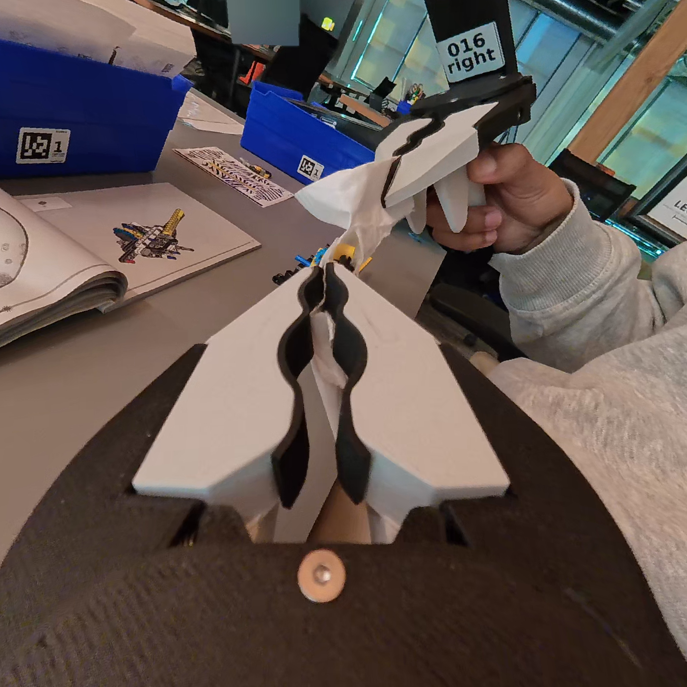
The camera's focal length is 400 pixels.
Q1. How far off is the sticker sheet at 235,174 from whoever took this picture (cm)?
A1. 52.9 cm.

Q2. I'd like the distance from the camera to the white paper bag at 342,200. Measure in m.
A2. Looks like 0.165 m.

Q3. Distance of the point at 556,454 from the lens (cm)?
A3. About 7.4 cm.

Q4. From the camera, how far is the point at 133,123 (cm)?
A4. The camera is 34.5 cm from the point at 133,123.

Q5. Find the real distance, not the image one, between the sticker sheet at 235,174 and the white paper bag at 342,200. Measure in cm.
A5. 43.2 cm

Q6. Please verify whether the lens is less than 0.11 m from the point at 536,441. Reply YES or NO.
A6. YES.

